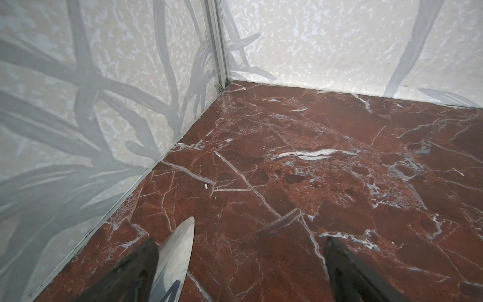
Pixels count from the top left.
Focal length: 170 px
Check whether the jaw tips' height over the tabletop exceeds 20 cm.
no
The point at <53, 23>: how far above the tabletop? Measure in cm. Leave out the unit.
17.5
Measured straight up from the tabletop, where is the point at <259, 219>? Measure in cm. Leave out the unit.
0.0
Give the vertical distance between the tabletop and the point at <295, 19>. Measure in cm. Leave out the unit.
11.2
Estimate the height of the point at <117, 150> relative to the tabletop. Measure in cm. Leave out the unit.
1.9
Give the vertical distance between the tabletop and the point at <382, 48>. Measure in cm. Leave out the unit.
6.8
